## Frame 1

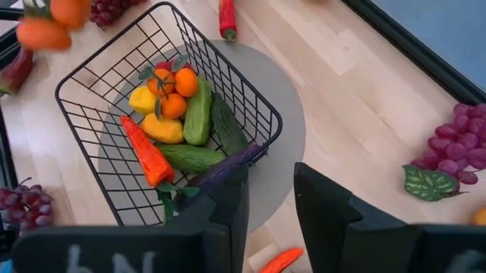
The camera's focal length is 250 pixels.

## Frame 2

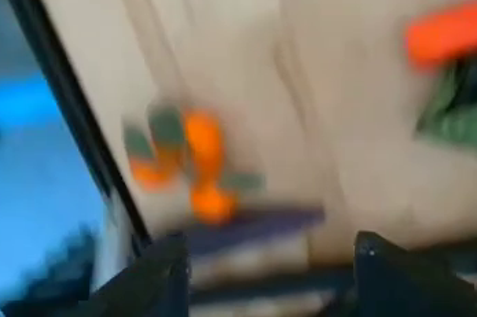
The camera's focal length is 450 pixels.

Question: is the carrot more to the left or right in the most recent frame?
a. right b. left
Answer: a

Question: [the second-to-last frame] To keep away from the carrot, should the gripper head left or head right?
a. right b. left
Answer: a

